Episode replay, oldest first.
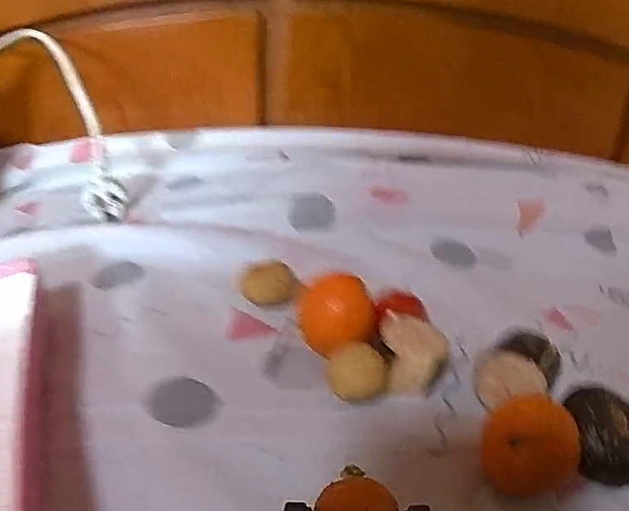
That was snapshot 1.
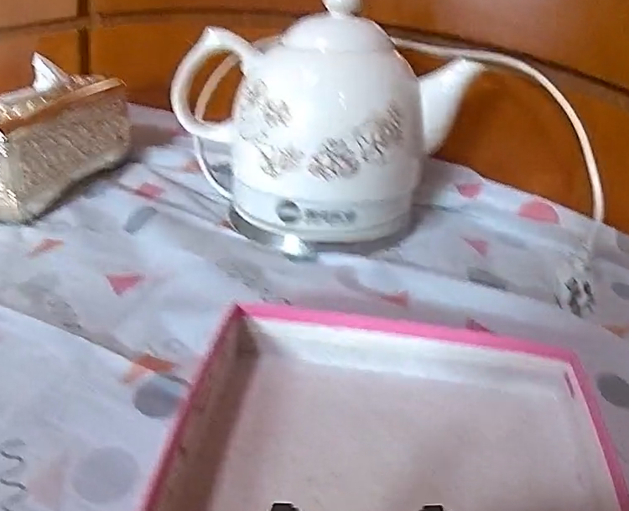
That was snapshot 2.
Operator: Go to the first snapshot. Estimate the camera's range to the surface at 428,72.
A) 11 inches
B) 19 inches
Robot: B
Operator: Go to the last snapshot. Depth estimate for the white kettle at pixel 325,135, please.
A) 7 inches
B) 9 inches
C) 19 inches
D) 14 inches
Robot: D
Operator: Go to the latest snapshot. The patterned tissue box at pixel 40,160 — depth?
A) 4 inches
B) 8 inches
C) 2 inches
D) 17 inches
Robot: D
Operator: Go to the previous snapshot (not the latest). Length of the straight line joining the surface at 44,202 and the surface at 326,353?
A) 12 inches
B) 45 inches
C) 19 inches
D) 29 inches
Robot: A
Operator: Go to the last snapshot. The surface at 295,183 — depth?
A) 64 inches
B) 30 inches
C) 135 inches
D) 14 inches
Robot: D
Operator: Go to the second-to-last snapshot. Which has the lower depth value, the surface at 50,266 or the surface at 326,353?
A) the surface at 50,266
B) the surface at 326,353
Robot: B
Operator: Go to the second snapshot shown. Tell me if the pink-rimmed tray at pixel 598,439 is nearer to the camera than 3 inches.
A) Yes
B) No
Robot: B
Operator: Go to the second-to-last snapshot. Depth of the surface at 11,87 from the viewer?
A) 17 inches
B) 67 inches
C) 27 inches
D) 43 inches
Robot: A
